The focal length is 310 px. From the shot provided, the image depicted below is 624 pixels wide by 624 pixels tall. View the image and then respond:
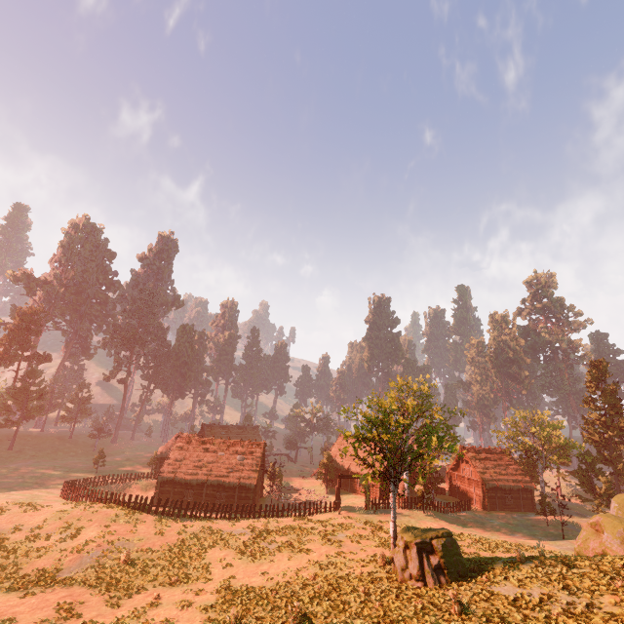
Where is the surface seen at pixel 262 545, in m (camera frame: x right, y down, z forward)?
(-3.79, 17.99, 24.03)

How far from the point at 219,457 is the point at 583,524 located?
48.5 meters

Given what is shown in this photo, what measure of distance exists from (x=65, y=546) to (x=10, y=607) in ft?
19.8

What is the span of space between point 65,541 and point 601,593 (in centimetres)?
3004

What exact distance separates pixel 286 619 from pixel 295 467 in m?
57.0

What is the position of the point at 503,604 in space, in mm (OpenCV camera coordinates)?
(7916, 12105, 12891)

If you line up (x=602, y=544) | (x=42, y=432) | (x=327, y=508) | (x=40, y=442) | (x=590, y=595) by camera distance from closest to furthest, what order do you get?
1. (x=590, y=595)
2. (x=602, y=544)
3. (x=327, y=508)
4. (x=40, y=442)
5. (x=42, y=432)

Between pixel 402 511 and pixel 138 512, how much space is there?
92.3 ft

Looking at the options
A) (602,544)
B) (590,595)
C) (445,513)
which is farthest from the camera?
(445,513)

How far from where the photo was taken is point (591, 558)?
16688mm

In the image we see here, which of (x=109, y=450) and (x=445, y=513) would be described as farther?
(x=109, y=450)

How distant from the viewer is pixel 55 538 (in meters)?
21.7

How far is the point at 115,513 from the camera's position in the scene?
84.7 feet

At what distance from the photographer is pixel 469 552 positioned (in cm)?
2431

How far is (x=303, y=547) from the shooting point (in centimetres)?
2375

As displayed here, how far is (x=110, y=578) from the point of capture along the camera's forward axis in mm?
18797

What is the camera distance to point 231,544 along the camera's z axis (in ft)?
79.8

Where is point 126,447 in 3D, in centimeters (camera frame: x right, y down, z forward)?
(-4011, 2916, 6738)

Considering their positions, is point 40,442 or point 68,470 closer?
point 68,470

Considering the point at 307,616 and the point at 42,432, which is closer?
the point at 307,616

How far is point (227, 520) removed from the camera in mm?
29922

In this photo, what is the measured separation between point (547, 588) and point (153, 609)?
18787mm

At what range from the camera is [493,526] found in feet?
122
